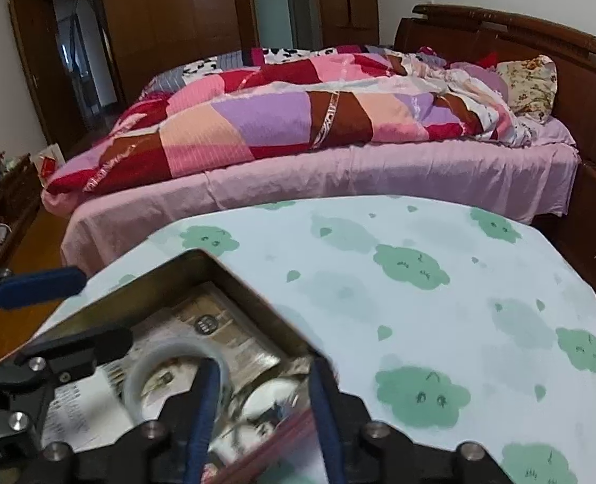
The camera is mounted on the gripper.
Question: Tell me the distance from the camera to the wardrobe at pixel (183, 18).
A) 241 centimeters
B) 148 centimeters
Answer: A) 241 centimeters

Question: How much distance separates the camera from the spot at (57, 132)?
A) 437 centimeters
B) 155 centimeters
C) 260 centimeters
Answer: C) 260 centimeters

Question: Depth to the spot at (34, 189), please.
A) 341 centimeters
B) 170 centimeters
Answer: B) 170 centimeters

